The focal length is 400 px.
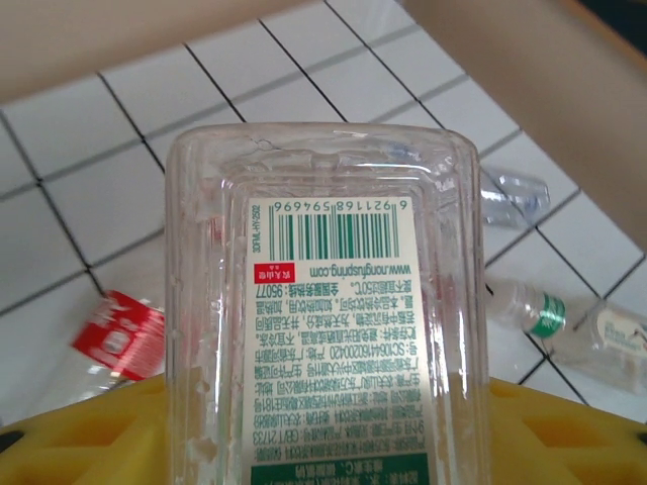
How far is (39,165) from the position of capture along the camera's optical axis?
0.369 meters

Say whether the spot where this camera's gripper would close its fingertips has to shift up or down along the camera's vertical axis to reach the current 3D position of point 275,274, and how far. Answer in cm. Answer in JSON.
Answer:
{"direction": "up", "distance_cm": 2.9}

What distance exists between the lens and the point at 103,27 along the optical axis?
398mm

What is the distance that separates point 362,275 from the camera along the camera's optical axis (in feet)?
0.223

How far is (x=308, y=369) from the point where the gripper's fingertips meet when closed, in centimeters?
3.3

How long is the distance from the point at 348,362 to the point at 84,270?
0.343m

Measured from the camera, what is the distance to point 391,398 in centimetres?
6.4

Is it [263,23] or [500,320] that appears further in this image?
[263,23]

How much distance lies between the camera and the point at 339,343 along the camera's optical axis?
6.5cm

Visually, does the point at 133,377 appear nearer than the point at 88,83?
Yes

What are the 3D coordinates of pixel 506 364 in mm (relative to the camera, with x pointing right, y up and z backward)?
(171, -110, -367)

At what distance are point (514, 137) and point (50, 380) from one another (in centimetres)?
53.3

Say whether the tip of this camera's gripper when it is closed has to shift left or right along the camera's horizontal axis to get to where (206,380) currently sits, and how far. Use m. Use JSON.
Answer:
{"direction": "left", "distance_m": 0.020}

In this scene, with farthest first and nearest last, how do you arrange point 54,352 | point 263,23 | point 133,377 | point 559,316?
point 263,23 → point 559,316 → point 54,352 → point 133,377

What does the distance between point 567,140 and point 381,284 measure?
558 millimetres

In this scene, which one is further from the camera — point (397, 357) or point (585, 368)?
point (585, 368)

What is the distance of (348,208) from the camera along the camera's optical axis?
0.070 m

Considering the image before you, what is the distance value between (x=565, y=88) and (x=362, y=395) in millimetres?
557

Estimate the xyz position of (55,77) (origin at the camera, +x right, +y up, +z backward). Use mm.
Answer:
(-273, 171, -405)

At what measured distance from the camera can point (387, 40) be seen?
51.8 cm

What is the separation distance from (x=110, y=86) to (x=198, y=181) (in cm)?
43.2

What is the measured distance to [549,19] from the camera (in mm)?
463

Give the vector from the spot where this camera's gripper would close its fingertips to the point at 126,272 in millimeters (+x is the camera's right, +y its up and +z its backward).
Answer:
(-170, 10, -250)

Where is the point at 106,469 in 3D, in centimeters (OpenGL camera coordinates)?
(-3.0, -3.1, -5.5)

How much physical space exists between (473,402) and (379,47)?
1.720 feet

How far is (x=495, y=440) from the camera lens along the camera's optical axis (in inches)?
2.66

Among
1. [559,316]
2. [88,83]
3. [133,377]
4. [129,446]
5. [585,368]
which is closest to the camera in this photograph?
[129,446]
